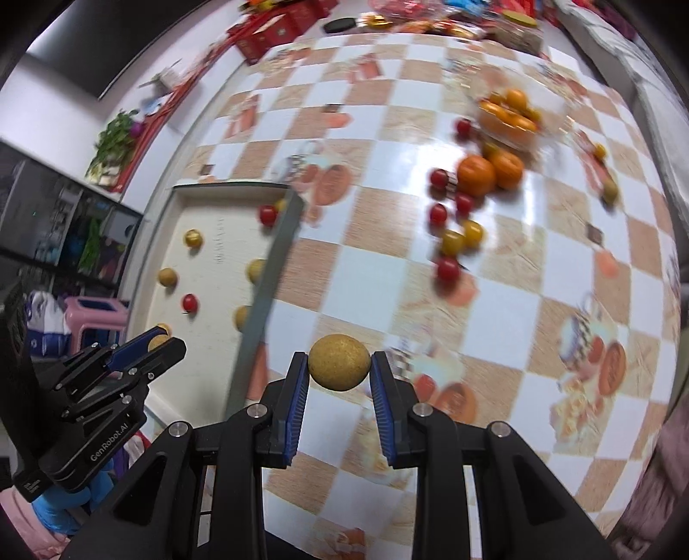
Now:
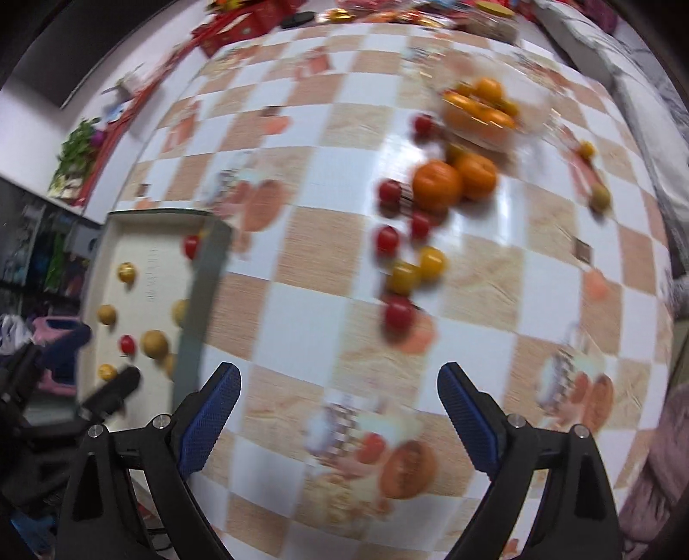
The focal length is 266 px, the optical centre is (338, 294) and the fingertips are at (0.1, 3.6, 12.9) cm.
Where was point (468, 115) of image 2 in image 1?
[499, 120]
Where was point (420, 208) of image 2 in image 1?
[464, 192]
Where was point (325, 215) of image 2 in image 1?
[385, 194]
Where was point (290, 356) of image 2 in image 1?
[355, 306]
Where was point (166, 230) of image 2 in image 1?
[235, 202]
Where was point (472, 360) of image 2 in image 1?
[506, 314]
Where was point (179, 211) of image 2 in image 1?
[256, 184]
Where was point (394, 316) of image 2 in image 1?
[445, 274]
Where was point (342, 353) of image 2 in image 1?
[401, 303]
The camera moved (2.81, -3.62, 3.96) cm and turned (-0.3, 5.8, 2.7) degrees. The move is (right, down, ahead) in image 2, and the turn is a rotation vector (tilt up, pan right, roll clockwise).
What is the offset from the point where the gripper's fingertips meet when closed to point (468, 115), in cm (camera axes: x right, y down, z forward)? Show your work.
Same point in image 1: (499, 120)
Lens distortion: too large to triangulate
Depth ≈ 14.6 cm
Right of the camera ≈ 9.7 cm
Down from the camera ≈ -13.3 cm
From the fingertips = (right, down, depth) - fingertips = (9.7, -13.3, 14.6) - (0.1, 3.6, 12.9) = (9.6, -16.9, 1.7) cm
Between the fingers? no
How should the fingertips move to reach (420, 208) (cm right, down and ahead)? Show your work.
Same point in image 1: (464, 192)
Lens distortion: too large to triangulate
Depth ≈ 17.6 cm
Right of the camera ≈ 5.9 cm
Down from the camera ≈ -6.1 cm
From the fingertips = (right, down, depth) - fingertips = (5.9, -6.1, 17.6) - (0.1, 3.6, 12.9) = (5.8, -9.7, 4.7) cm
Between the fingers? no
